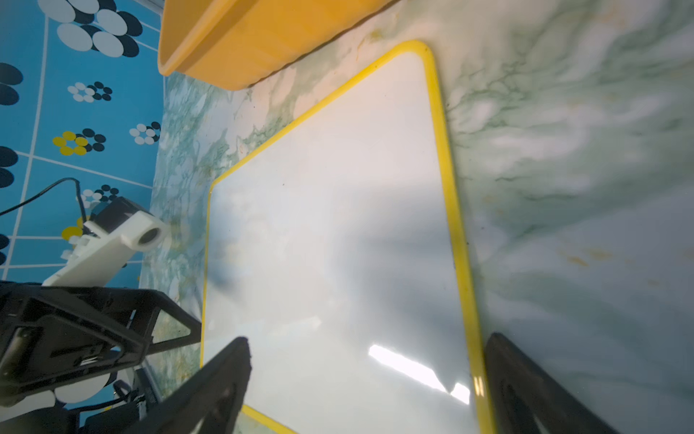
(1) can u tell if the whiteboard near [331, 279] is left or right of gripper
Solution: Easy: left.
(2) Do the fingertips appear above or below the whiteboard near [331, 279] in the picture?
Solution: In the picture, the fingertips are below the whiteboard near [331, 279].
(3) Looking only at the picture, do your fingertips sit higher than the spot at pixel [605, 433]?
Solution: Yes.
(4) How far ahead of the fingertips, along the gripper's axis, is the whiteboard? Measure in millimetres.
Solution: I'd say 56mm.
